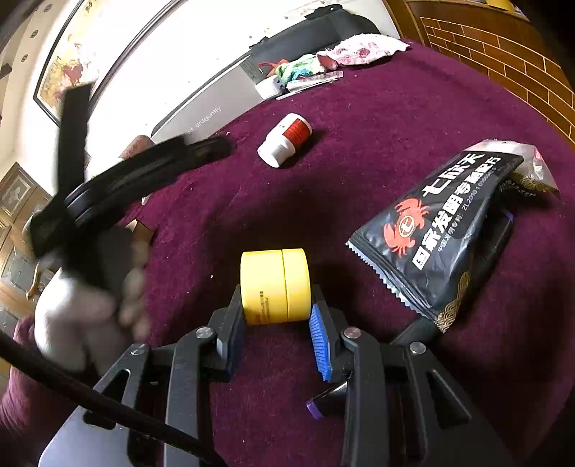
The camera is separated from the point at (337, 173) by 170 millimeters.
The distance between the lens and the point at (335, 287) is 121 millimeters.
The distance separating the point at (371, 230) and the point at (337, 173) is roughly 79 millimeters.
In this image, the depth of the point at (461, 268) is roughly 60 millimeters.
